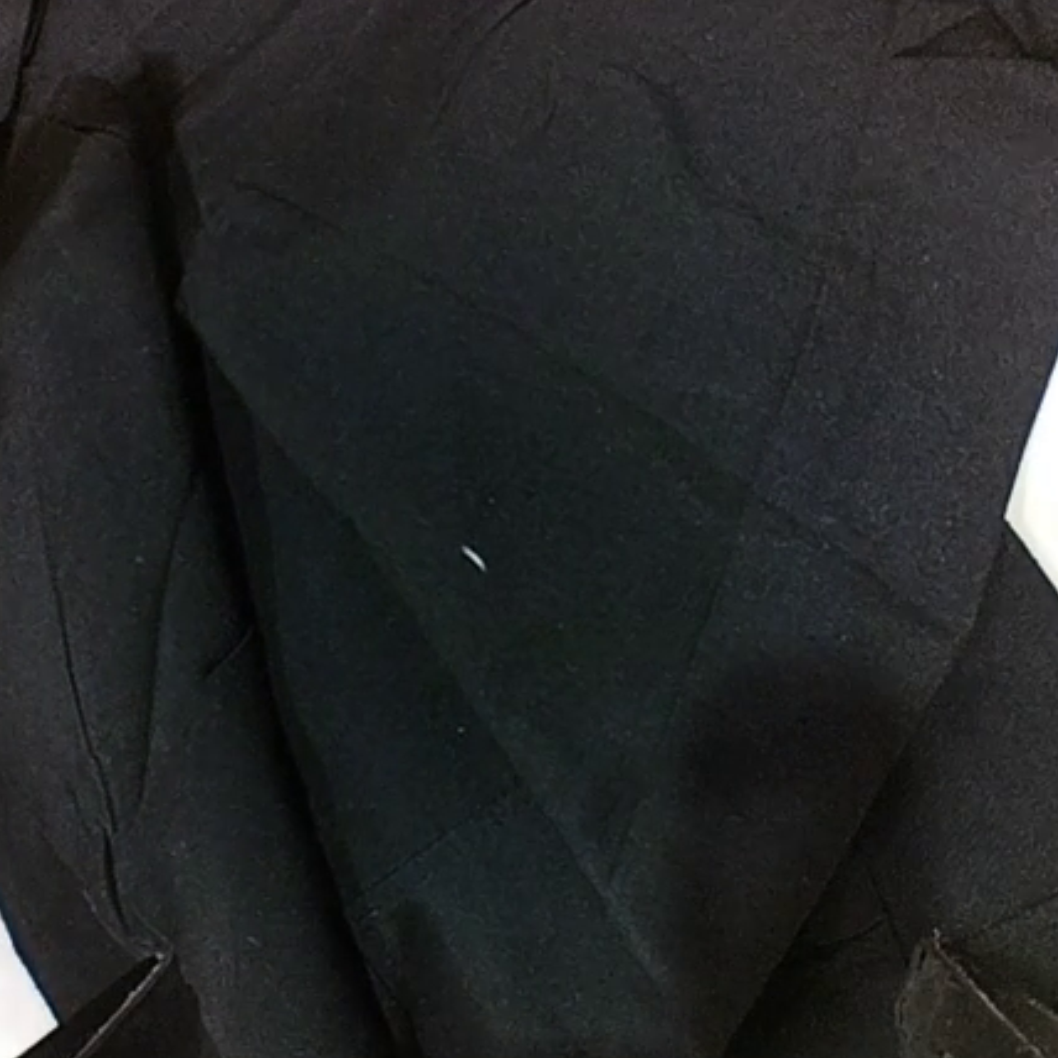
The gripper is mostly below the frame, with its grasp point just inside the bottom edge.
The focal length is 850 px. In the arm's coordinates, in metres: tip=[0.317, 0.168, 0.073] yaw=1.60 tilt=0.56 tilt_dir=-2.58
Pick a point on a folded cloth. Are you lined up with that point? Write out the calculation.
Folded cloth: at (562, 483)
Going straight down, the gripper lands at: (641, 881)
Offset right in the image ≈ -0.013 m
Offset up in the image ≈ 0.072 m
Image right, in the arm's axes = (cos(yaw), sin(yaw)) = (cos(1.60), sin(1.60)) = (-0.029, 1.000)
Image up, in the arm's axes = (-sin(yaw), cos(yaw)) = (-1.000, -0.029)
Move = offset right × image right + offset up × image up = -0.013 × (-0.029, 1.000) + 0.072 × (-1.000, -0.029) = (-0.072, -0.015) m
Goal = tip + move = (0.317, 0.168) + (-0.072, -0.015) = (0.245, 0.153) m
Distance to move = √((-0.072)² + (-0.015)²) = 0.074 m
Lined up (within 0.02 m)? 0.074 ≥ 0.02, so no
